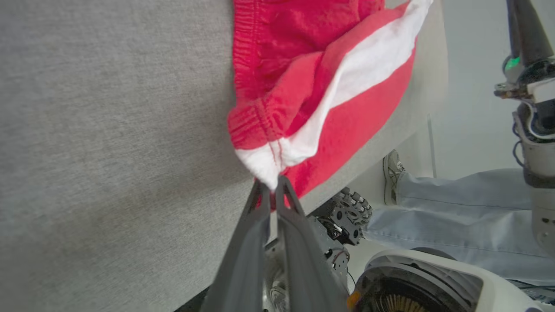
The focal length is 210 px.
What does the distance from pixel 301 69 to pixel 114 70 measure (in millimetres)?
109

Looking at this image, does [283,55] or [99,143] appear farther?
[283,55]

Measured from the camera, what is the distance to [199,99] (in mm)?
150

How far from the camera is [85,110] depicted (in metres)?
0.112

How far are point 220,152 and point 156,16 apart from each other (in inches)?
3.79

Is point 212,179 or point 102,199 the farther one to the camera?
point 212,179

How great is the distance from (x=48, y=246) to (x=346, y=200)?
0.600 meters

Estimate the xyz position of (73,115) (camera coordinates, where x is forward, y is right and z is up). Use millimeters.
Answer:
(109, -109, 26)

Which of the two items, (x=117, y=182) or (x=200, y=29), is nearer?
(x=117, y=182)

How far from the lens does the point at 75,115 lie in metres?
0.109

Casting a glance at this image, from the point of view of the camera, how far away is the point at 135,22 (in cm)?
12.3

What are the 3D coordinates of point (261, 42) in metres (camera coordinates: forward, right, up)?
(0.153, -0.011, 0.090)

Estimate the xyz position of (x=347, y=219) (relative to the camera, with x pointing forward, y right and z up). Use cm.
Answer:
(62.4, 20.5, -15.9)

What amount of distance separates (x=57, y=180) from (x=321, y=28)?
7.38 inches

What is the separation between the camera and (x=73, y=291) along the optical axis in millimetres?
114

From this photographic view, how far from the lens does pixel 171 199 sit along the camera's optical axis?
5.68 inches

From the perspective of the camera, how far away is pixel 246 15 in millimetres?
155

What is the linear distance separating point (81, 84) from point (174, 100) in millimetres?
48

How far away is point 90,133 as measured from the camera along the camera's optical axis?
0.373ft

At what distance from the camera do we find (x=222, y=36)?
157 millimetres

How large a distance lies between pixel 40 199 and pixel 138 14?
11.7 cm
